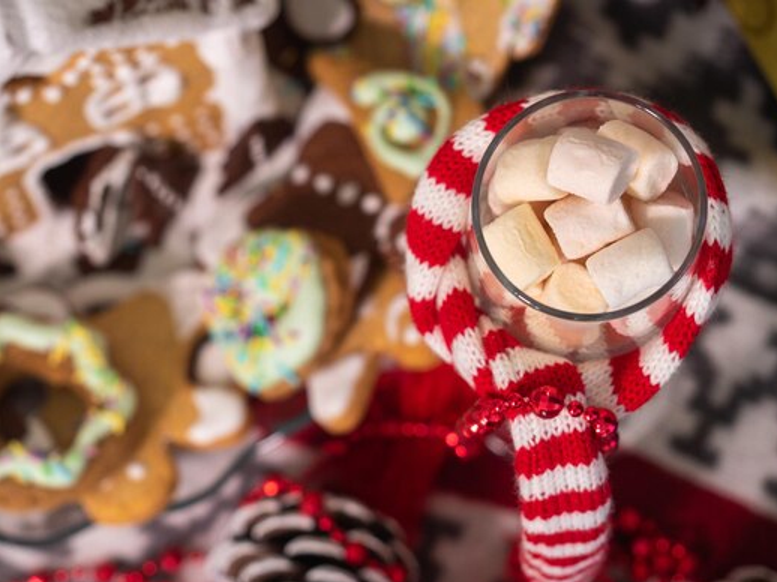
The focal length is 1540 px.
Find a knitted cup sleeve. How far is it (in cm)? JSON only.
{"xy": [524, 369], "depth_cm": 46.8}
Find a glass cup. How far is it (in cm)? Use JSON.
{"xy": [566, 321], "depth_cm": 46.1}
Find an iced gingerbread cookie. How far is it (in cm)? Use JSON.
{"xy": [159, 411], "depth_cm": 63.5}
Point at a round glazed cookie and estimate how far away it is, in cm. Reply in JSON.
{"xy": [12, 458], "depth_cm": 61.0}
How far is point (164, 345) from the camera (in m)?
0.640
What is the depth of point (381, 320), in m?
0.629
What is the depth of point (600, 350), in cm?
47.5
